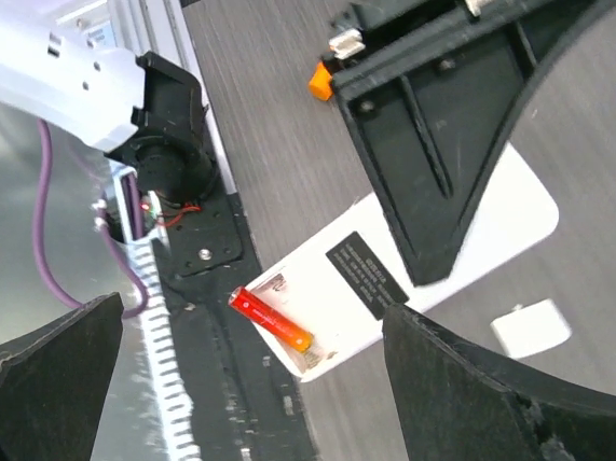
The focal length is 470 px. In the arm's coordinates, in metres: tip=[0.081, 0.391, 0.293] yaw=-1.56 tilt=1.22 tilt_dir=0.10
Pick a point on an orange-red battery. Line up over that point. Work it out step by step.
Orange-red battery: pixel (245, 302)
Where the gripper would land: (287, 342)
Error right in the picture ≈ -0.016 m
Error up in the picture ≈ 0.016 m
Picture right, in the arm's axes = (cos(yaw), sin(yaw)) = (cos(-1.56), sin(-1.56)) = (0.011, -1.000)
Picture up, in the arm's axes = (-sin(yaw), cos(yaw)) = (1.000, 0.011)
Move = error right * picture right + error up * picture up = -0.016 * (0.011, -1.000) + 0.016 * (1.000, 0.011) = (0.016, 0.016) m
Target = tip + move = (0.081, 0.391) + (0.016, 0.016) = (0.097, 0.407) m
Distance to move = sqrt(0.016^2 + 0.016^2) = 0.023 m
Lined up before moving (within 0.02 m)? 0.023 >= 0.02, so no
